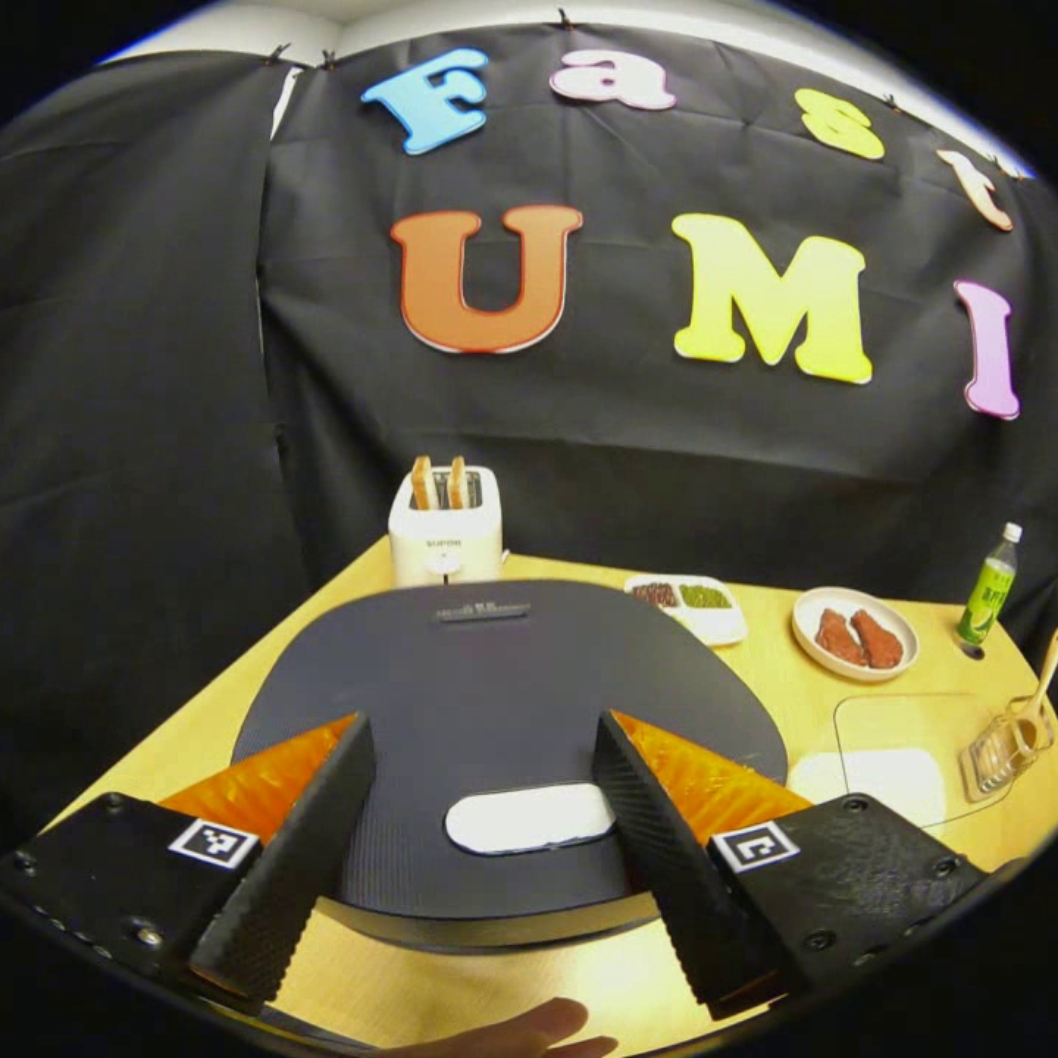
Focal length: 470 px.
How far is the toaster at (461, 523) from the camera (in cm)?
49.5
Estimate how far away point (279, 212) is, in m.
0.602
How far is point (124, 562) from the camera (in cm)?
59.0
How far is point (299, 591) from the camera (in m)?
0.914
